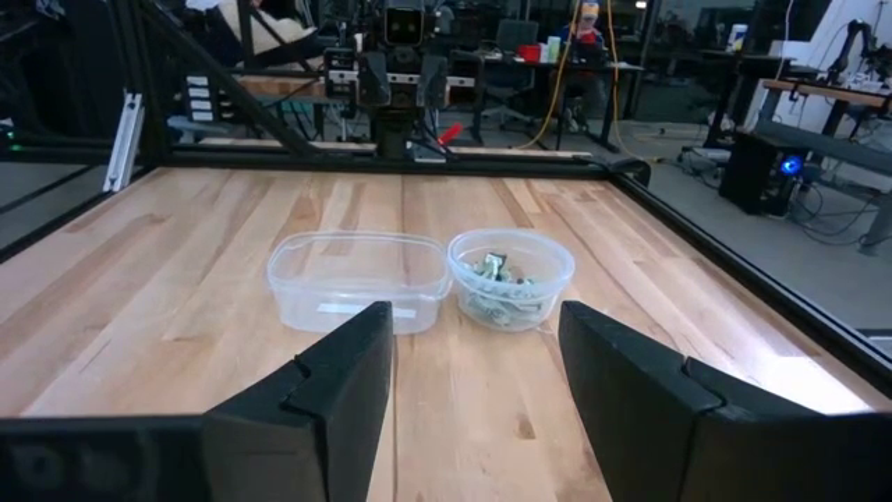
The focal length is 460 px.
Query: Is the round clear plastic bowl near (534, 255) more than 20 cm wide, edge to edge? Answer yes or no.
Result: no
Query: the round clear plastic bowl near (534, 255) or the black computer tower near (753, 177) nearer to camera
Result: the round clear plastic bowl
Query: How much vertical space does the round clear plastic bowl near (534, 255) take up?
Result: 5.3 cm
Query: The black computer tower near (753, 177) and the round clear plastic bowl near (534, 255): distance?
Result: 314.7 cm
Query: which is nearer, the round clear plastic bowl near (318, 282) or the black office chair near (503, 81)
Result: the round clear plastic bowl
